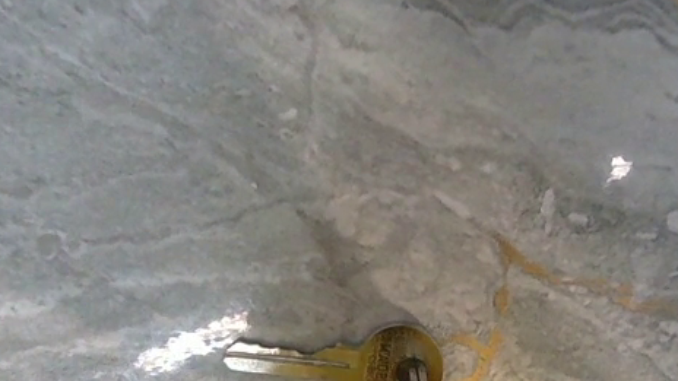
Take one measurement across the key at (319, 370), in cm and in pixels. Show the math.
Real size ≈ 3.3 cm
Opposite edges: (234, 370), (442, 370)
Size in pixels = 442 - 234 = 208 px
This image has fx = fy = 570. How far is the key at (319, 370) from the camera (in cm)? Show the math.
Distance = focal length * real size / size in pixels = 570 * 3.3 / 208 = 9.0 cm
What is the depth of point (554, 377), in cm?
9.3
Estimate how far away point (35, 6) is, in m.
0.07
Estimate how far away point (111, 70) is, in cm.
7.6
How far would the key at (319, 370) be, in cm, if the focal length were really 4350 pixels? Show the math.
Distance = focal length * real size / size in pixels = 4350 * 3.3 / 208 = 69.0 cm
